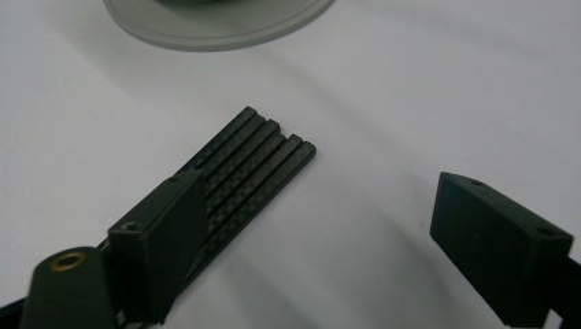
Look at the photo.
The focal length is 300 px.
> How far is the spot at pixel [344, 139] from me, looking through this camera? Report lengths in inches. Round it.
That's 5 inches.
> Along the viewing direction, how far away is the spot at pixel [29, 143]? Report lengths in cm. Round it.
It's about 14 centimeters away.
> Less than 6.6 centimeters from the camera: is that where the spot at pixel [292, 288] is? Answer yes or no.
No
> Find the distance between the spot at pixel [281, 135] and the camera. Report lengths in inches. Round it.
Its depth is about 5 inches.
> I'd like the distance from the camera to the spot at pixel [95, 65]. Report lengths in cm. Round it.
16 centimeters, roughly.
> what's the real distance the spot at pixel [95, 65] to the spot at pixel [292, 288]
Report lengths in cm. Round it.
16 centimeters or so.
